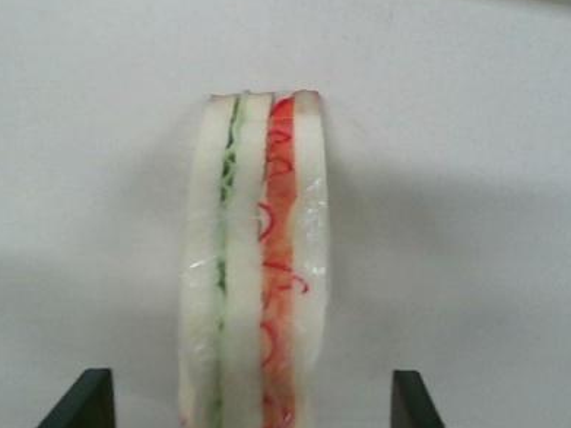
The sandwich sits 2.6 cm from the gripper's fingertips.
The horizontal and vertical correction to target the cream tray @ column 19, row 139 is 10.8 cm to the left and 6.6 cm up.
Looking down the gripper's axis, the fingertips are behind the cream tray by 9.2 cm.
